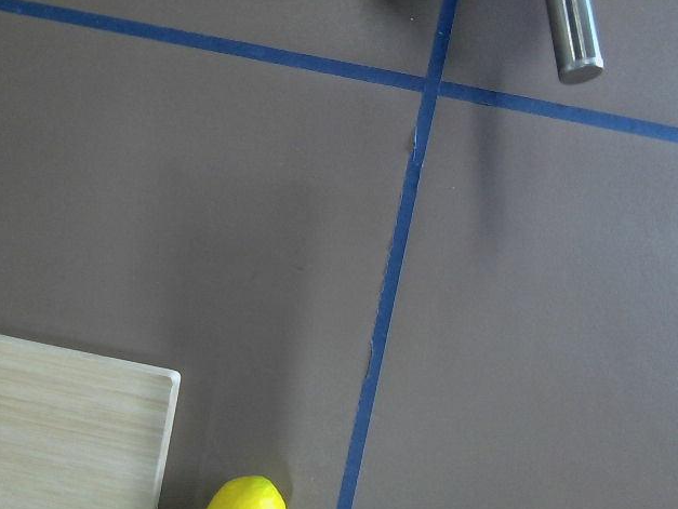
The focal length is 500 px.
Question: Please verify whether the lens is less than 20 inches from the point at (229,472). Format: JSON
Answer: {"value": true}

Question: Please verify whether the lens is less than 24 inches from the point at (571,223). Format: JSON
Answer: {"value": true}

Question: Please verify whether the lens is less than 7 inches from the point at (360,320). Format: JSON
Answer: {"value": false}

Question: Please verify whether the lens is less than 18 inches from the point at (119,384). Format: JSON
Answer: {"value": true}

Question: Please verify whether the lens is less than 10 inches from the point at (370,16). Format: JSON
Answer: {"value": false}

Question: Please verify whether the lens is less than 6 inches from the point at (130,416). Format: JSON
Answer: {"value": false}

